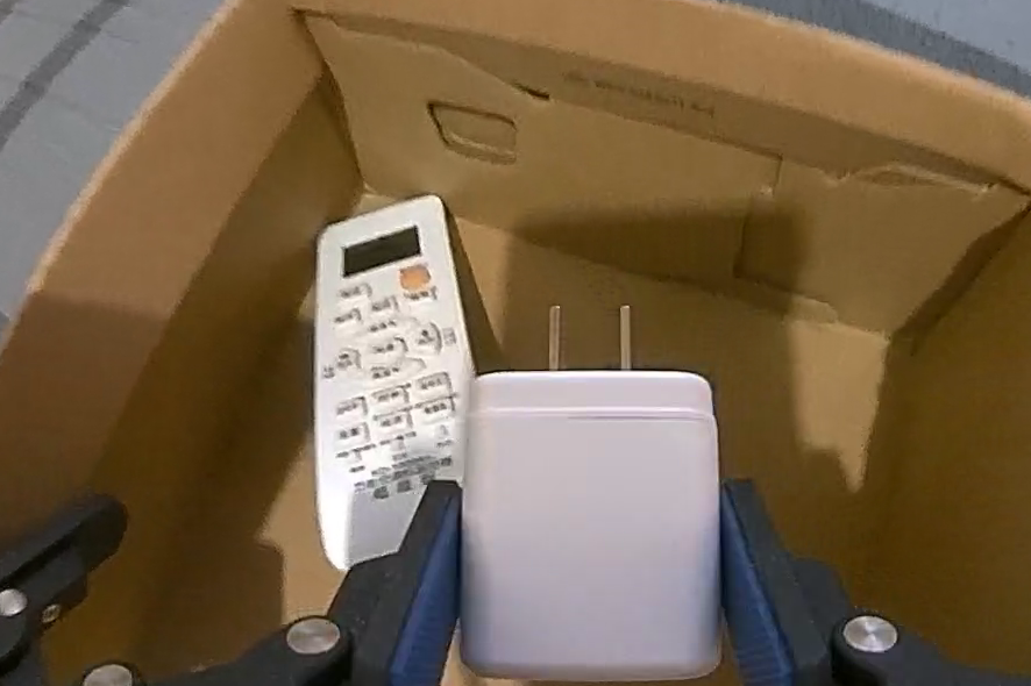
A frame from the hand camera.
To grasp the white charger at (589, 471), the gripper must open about 40 mm.
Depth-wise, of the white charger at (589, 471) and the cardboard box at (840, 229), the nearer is the white charger.
